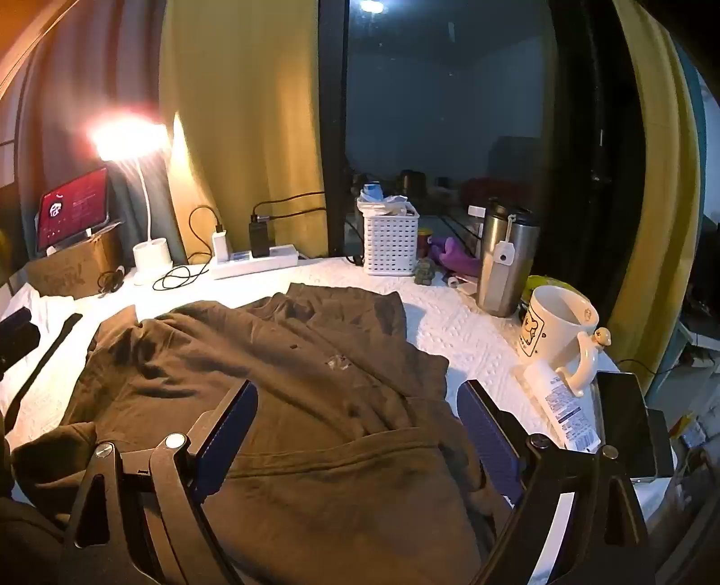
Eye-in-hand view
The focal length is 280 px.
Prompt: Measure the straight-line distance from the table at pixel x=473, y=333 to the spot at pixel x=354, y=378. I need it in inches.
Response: ~7.4 in

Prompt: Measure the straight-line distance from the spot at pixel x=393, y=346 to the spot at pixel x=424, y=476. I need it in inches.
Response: ~6.3 in

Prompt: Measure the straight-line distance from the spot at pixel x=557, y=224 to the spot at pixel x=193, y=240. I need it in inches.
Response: ~43.4 in

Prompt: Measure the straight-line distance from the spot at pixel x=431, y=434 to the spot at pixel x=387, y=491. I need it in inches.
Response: ~2.5 in

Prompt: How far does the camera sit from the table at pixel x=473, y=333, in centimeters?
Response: I'd estimate 36.1 cm.

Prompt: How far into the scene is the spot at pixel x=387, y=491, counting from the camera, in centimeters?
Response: Depth: 17.8 cm.

